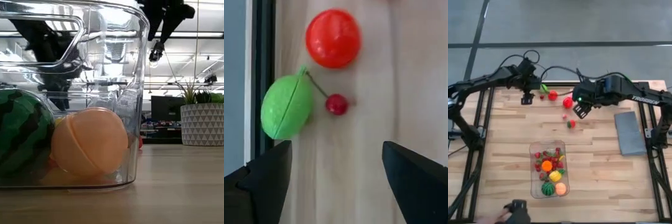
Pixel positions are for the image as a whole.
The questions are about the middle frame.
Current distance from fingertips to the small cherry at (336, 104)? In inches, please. Roughly 3.9 in
